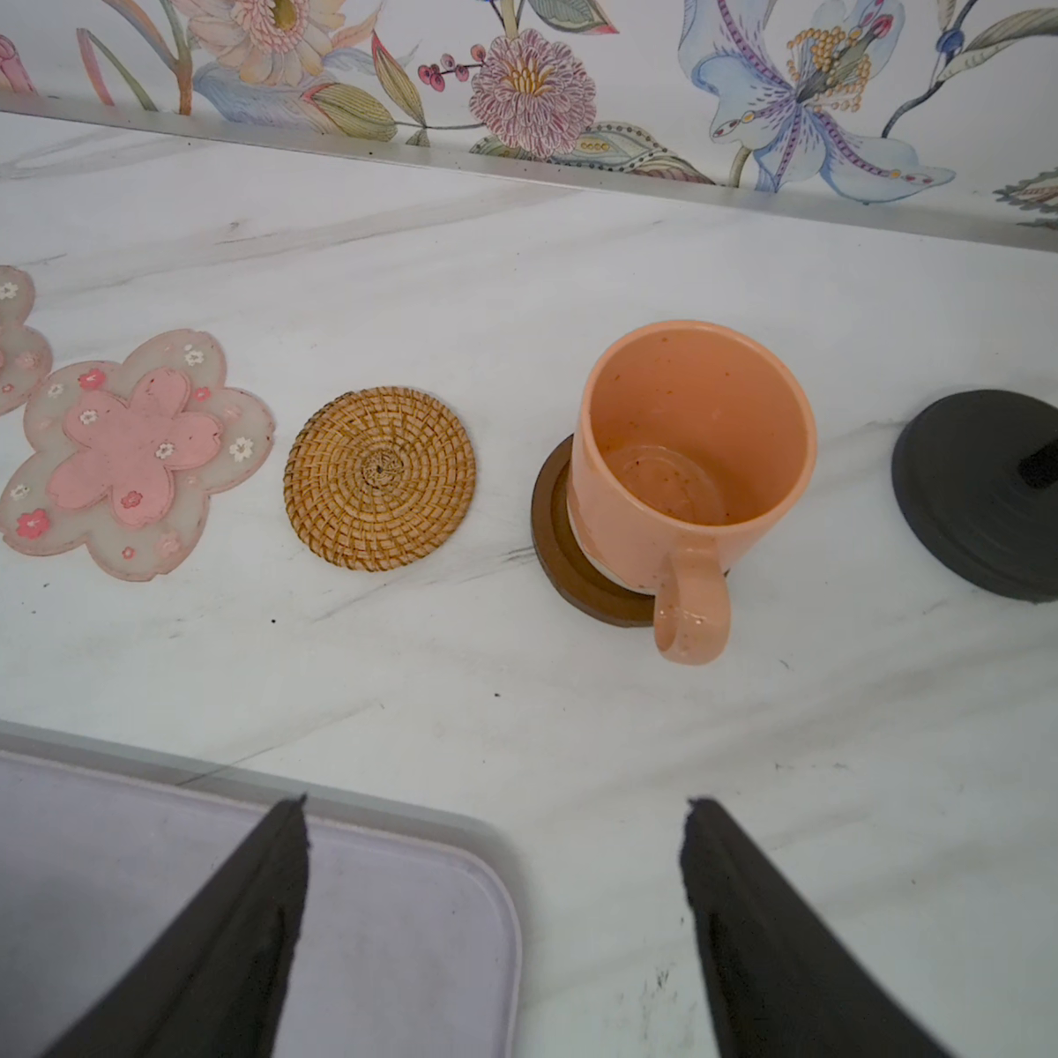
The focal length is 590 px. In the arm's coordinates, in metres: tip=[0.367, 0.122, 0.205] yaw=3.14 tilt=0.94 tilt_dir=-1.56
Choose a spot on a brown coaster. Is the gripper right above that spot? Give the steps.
Brown coaster: pixel (587, 589)
Where the gripper would land: (506, 838)
Error right in the picture ~ 0.041 m
Error up in the picture ~ 0.104 m
Picture right, in the arm's axes = (cos(yaw), sin(yaw)) = (cos(3.14), sin(3.14)) = (-1.000, 0.002)
Picture up, in the arm's axes = (-sin(yaw), cos(yaw)) = (-0.002, -1.000)
Move = error right * picture right + error up * picture up = 0.041 * (-1.000, 0.002) + 0.104 * (-0.002, -1.000) = (-0.041, -0.104) m
New position = tip + move = (0.367, 0.122) + (-0.041, -0.104) = (0.326, 0.018) m
Length of the move = sqrt((-0.041)**2 + (-0.104)**2) = 0.112 m
Lined up (within 0.02 m)? 0.112 >= 0.02, so no
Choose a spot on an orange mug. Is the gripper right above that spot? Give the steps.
Orange mug: pixel (693, 443)
Where the gripper would land: (506, 838)
Error right in the picture ~ 0.096 m
Error up in the picture ~ 0.166 m
Picture right, in the arm's axes = (cos(yaw), sin(yaw)) = (cos(3.14), sin(3.14)) = (-1.000, 0.002)
Picture up, in the arm's axes = (-sin(yaw), cos(yaw)) = (-0.002, -1.000)
Move = error right * picture right + error up * picture up = 0.096 * (-1.000, 0.002) + 0.166 * (-0.002, -1.000) = (-0.096, -0.166) m
New position = tip + move = (0.367, 0.122) + (-0.096, -0.166) = (0.271, -0.044) m
Length of the move = sqrt((-0.096)**2 + (-0.166)**2) = 0.192 m
Lined up (within 0.02 m)? 0.192 >= 0.02, so no
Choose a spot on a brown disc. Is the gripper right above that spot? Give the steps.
Brown disc: pixel (382, 472)
Where the gripper would land: (506, 838)
Error right in the picture ~ -0.069 m
Error up in the picture ~ 0.170 m
Picture right, in the arm's axes = (cos(yaw), sin(yaw)) = (cos(3.14), sin(3.14)) = (-1.000, 0.002)
Picture up, in the arm's axes = (-sin(yaw), cos(yaw)) = (-0.002, -1.000)
Move = error right * picture right + error up * picture up = -0.069 * (-1.000, 0.002) + 0.170 * (-0.002, -1.000) = (0.069, -0.170) m
New position = tip + move = (0.367, 0.122) + (0.069, -0.170) = (0.436, -0.048) m
Length of the move = sqrt(0.069**2 + (-0.170)**2) = 0.183 m
Lined up (within 0.02 m)? 0.183 >= 0.02, so no
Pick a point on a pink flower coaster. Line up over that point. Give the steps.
Pink flower coaster: pixel (146, 438)
Where the gripper would land: (506, 838)
Error right in the picture ~ -0.210 m
Error up in the picture ~ 0.193 m
Picture right, in the arm's axes = (cos(yaw), sin(yaw)) = (cos(3.14), sin(3.14)) = (-1.000, 0.002)
Picture up, in the arm's axes = (-sin(yaw), cos(yaw)) = (-0.002, -1.000)
Move = error right * picture right + error up * picture up = -0.210 * (-1.000, 0.002) + 0.193 * (-0.002, -1.000) = (0.210, -0.193) m
New position = tip + move = (0.367, 0.122) + (0.210, -0.193) = (0.577, -0.071) m
Length of the move = sqrt(0.210**2 + (-0.193)**2) = 0.285 m
Lined up to begin with (within 0.02 m)? 0.285 >= 0.02, so no
